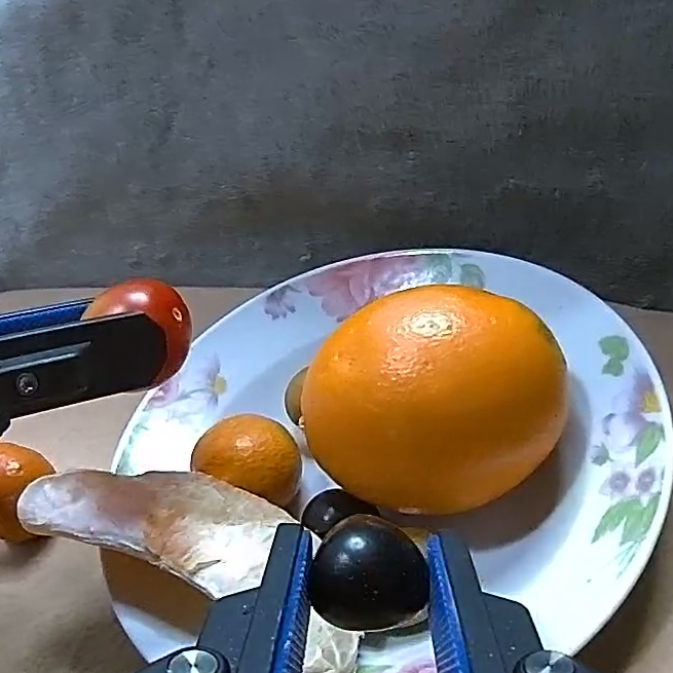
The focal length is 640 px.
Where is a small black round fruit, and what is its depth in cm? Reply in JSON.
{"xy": [366, 583], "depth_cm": 10.8}
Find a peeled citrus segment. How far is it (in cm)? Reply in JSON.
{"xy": [194, 527], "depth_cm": 16.4}
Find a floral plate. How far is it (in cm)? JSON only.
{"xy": [565, 546], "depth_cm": 16.0}
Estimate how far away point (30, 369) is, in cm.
11.9
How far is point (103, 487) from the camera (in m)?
0.174
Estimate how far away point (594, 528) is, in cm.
15.6
